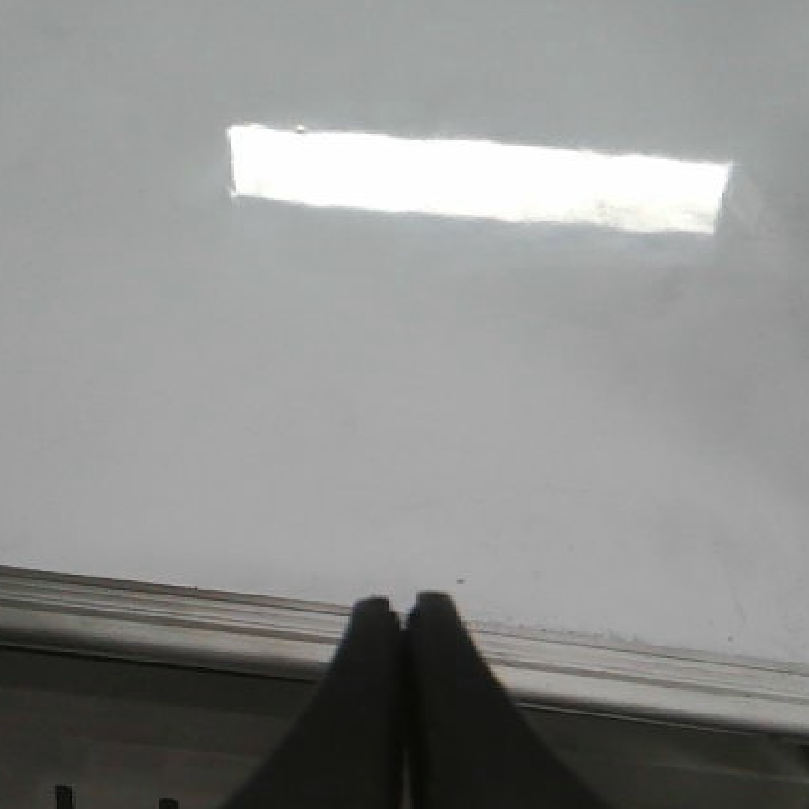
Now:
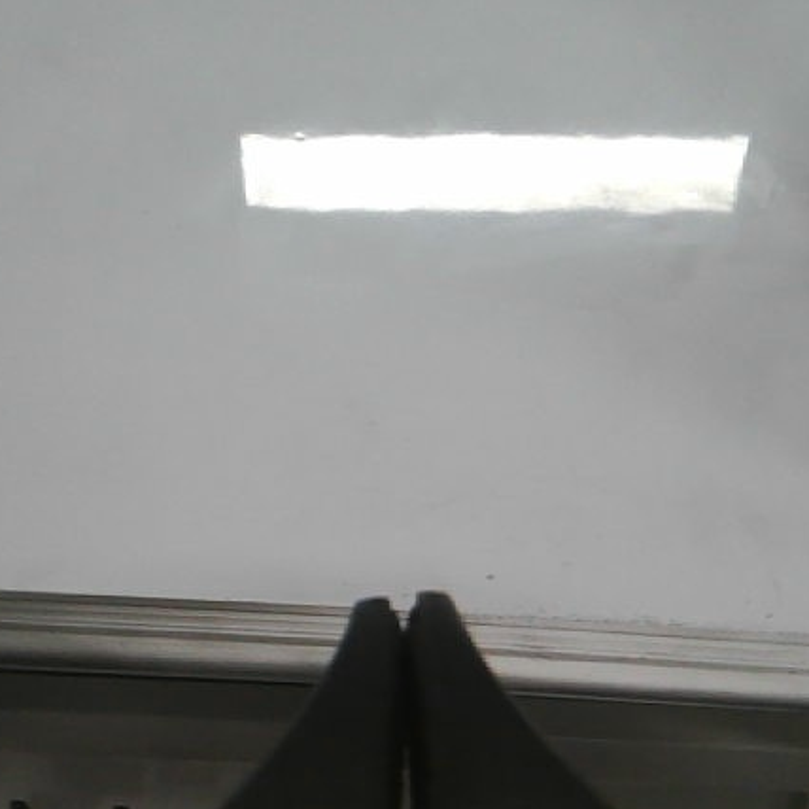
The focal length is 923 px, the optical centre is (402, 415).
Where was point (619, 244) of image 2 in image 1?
[610, 259]
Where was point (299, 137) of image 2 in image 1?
[300, 130]
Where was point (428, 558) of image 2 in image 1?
[398, 558]
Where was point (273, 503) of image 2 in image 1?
[246, 492]
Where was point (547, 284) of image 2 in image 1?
[536, 293]
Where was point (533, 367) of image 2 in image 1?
[517, 375]
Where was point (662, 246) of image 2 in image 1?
[652, 265]
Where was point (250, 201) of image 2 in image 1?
[243, 192]
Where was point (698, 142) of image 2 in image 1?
[695, 164]
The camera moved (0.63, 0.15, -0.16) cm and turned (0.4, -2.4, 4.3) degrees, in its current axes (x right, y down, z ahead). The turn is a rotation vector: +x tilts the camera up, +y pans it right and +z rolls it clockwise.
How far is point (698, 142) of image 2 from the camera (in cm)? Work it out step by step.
Same point in image 1: (695, 164)
Lens distortion: small
Without the rotation = (695, 164) rotated by (-0.4, 2.4, -4.3) degrees = (718, 145)
Parallax in x = 718 − 698 = 20 px
Pixels from centre = 718 − 402 = 316 px
Depth = (focal length × move right − pixels from centre × move ahead) ÷ parallax = (923 × 0.63 − 316 × (-0.16)) ÷ 20 = (581.49 − (-50.56)) ÷ 20 = 632.05 ÷ 20 = 31.6 cm
